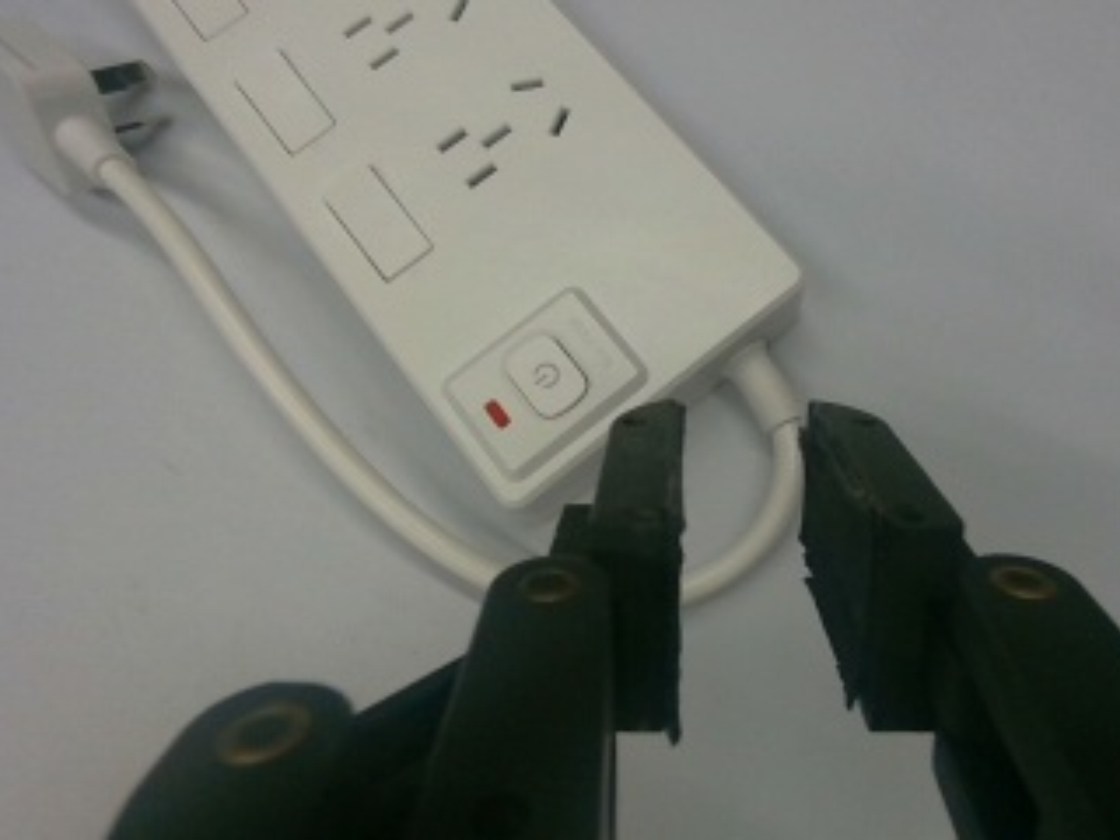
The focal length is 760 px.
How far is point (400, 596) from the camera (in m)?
0.184
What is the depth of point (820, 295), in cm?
19.6
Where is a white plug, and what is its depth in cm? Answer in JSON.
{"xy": [43, 82], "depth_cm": 18.3}
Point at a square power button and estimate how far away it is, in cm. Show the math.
Position in the image: (540, 376)
Endpoints: (521, 343), (573, 408)
Size in pixels = √((573 - 521)² + (408 - 343)²) = 83 px
Actual size ≈ 1.9 cm
Distance = focal length × actual size / size in pixels = 760 × 1.9 / 83 = 17.4 cm
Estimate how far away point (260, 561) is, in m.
0.188
